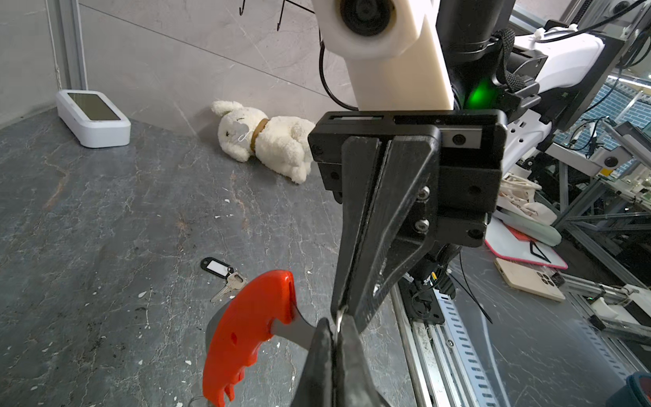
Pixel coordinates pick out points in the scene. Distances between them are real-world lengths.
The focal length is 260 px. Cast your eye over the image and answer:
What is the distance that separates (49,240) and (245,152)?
345 millimetres

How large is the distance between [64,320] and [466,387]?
1.663ft

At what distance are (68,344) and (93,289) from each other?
0.192 ft

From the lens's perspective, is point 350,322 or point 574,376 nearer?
point 350,322

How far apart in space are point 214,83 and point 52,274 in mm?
458

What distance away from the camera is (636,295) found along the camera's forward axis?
71.7 cm

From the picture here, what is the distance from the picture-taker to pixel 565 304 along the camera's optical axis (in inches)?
24.72

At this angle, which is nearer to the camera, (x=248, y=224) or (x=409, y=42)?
(x=409, y=42)

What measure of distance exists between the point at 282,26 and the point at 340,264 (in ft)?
1.984

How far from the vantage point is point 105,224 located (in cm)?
39.7

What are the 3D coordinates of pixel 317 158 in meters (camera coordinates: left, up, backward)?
(0.004, 0.026, -0.155)

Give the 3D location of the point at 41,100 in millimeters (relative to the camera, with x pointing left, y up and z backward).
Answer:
(577, 197, -549)

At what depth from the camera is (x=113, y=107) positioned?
1.766 feet

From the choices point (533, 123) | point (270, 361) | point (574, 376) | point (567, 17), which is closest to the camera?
point (270, 361)

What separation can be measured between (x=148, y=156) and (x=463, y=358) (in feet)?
2.176

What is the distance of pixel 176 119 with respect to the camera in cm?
66.9

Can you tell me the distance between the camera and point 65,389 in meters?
0.265

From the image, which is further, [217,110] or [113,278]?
[217,110]

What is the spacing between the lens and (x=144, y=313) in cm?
33.1

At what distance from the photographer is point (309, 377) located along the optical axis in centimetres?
7.0

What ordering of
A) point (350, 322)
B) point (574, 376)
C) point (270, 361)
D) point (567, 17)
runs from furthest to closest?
point (567, 17)
point (574, 376)
point (270, 361)
point (350, 322)

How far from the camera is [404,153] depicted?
117mm

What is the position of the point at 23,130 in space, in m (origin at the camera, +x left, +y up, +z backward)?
(0.528, 0.121, -0.478)
